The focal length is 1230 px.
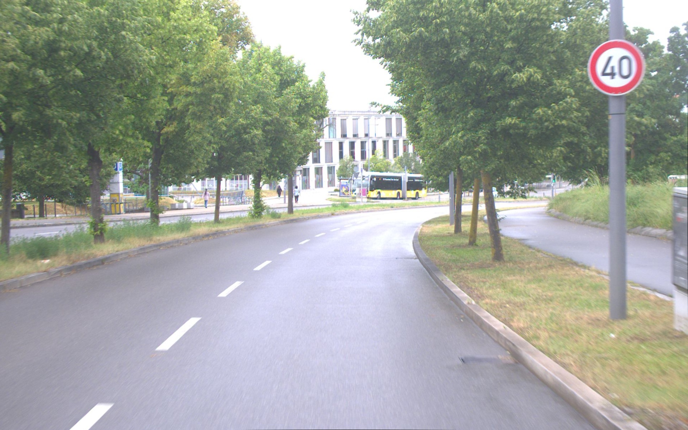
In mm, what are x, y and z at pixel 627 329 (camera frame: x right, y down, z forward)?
(3007, 1246, 12910)

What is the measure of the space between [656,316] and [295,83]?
4542 centimetres

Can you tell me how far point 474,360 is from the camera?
11420mm

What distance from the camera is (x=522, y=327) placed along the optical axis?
515 inches

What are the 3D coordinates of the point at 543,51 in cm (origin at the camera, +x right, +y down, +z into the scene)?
(347, -272, 2114)

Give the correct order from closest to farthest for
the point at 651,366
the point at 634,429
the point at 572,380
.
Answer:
the point at 634,429 < the point at 572,380 < the point at 651,366

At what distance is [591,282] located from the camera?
1902cm

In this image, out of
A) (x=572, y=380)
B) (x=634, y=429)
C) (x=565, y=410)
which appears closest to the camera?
(x=634, y=429)

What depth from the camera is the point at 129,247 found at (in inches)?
1098

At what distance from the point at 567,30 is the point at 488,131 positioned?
2.38 metres

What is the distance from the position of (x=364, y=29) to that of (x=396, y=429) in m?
14.6

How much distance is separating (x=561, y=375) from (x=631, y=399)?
106 centimetres

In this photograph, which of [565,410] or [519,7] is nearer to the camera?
[565,410]

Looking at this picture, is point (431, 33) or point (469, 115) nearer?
point (431, 33)

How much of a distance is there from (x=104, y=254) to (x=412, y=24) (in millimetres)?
8514

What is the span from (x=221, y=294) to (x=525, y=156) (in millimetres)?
8726

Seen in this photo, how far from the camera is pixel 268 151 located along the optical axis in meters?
48.3

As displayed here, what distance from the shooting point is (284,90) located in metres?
49.0

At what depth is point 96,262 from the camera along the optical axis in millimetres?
23771

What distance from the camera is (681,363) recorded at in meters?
10.4

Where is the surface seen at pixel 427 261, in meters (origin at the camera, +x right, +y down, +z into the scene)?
(1.88, 1.11, 26.85)

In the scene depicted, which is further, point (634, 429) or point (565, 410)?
point (565, 410)

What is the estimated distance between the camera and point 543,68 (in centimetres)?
2119
